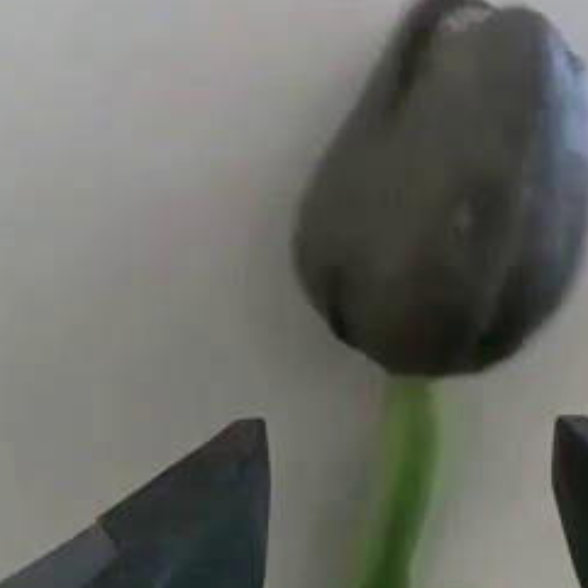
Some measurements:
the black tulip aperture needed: 30 millimetres
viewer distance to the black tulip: 79 millimetres
